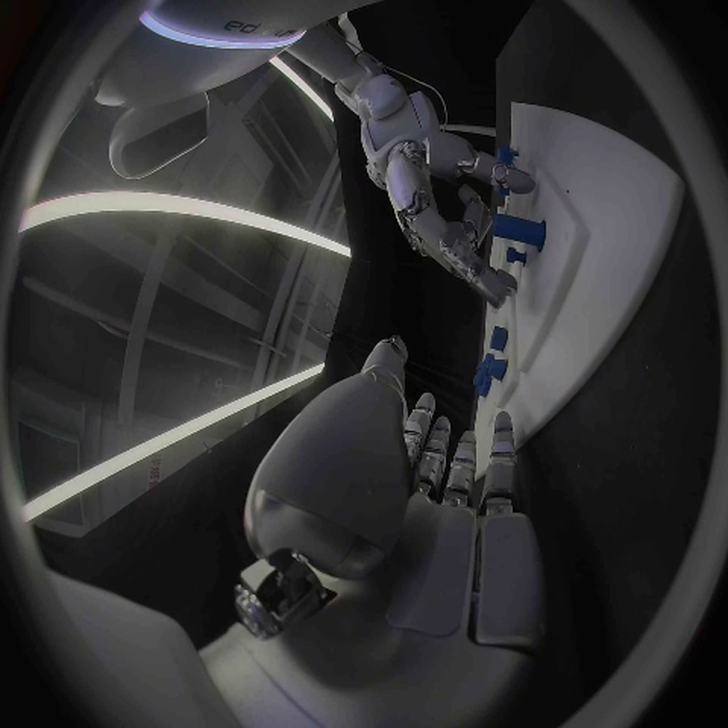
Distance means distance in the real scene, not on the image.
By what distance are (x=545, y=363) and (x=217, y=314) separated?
8.149ft

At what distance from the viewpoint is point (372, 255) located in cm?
167.8

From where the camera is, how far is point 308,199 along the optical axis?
2.660 m

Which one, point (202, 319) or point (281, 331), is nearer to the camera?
point (202, 319)

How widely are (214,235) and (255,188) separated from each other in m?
0.777

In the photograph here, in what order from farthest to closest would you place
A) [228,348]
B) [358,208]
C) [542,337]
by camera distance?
[228,348] > [358,208] > [542,337]

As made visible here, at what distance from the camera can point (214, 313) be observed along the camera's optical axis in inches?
71.58

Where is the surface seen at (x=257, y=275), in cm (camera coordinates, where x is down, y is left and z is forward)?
(-87.0, 130.2, 218.4)

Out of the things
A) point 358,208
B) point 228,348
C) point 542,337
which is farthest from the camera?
point 228,348

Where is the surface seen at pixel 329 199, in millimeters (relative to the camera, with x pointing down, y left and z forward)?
(-1903, 507, 2553)

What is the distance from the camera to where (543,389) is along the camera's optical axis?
100mm

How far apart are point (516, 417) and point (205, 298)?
2422 mm

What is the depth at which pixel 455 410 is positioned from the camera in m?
1.066

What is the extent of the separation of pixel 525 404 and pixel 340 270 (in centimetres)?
285.8

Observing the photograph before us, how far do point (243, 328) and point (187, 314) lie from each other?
69.4 centimetres

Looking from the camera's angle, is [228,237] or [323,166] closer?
[228,237]

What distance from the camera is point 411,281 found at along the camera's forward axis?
4.718ft

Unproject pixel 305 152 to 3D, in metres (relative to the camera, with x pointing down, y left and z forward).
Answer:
(-2.531, 0.885, 2.348)

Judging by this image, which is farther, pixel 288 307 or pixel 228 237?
pixel 288 307

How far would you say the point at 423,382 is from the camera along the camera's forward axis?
1.245 metres

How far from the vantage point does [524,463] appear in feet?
0.372

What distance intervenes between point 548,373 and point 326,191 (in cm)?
328.0

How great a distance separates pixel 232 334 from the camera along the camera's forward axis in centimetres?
206.4
